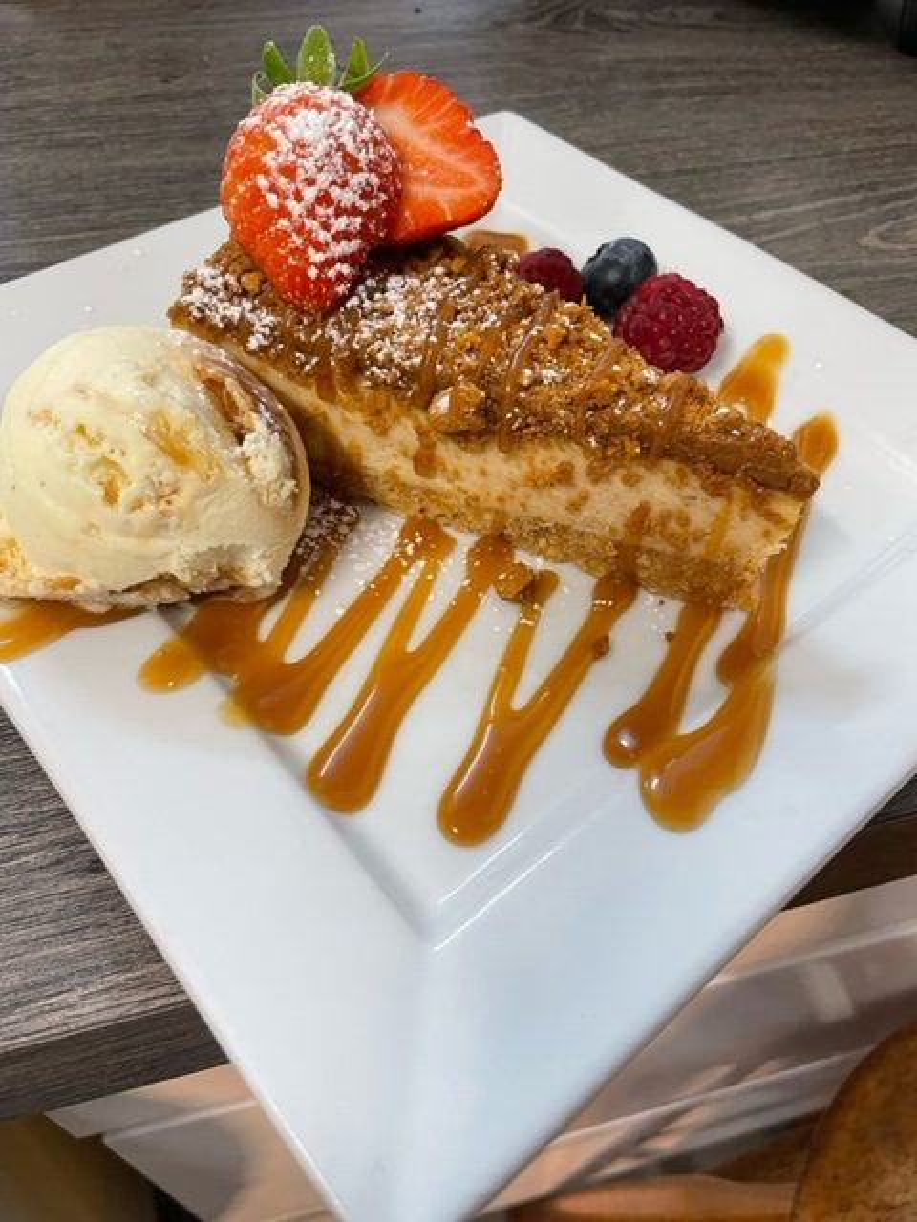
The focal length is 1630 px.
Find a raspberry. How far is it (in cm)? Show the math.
Position in the image: (671, 323)
Edge pixels: (623, 304), (715, 340)
Apparent size = sqrt((715 - 623)^2 + (340 - 304)^2) = 99 px
Physical size: about 1.9 cm
Distance from the camera = focal length * physical size / apparent size = 1630 * 1.9 / 99 = 31.3 cm
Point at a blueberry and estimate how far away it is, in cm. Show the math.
Position in the image: (616, 273)
Edge pixels: (591, 304), (642, 243)
Apparent size = sqrt((642 - 591)^2 + (304 - 243)^2) = 80 px
Physical size: about 1.6 cm
Distance from the camera = focal length * physical size / apparent size = 1630 * 1.6 / 80 = 32.6 cm
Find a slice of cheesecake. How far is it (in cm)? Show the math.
Position in the image: (514, 417)
Edge pixels: (188, 285), (789, 531)
Apparent size = sqrt((789 - 188)^2 + (531 - 285)^2) = 649 px
Physical size: about 11.8 cm
Distance from the camera = focal length * physical size / apparent size = 1630 * 11.8 / 649 = 29.6 cm
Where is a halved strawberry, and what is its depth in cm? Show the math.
Position in the image: (432, 155)
Edge pixels: (402, 69), (457, 226)
Apparent size = sqrt((457 - 402)^2 + (226 - 69)^2) = 166 px
Physical size: about 3.0 cm
Distance from the camera = focal length * physical size / apparent size = 1630 * 3.0 / 166 = 29.5 cm
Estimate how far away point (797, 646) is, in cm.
28.0
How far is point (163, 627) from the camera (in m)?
0.283
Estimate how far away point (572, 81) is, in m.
0.430
